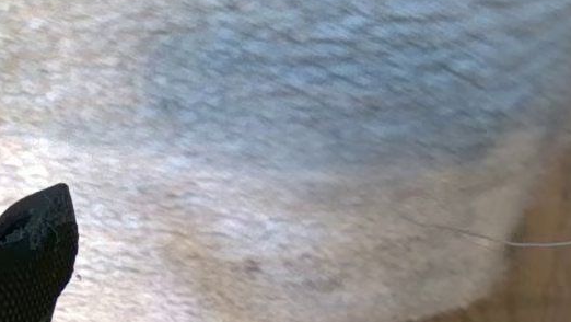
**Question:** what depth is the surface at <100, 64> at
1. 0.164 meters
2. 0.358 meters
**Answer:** 1. 0.164 meters

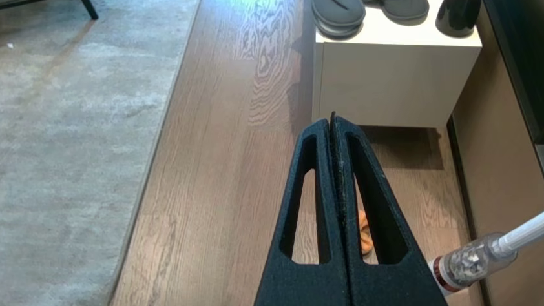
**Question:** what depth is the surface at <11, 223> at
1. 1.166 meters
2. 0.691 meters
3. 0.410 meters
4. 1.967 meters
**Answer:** 1. 1.166 meters

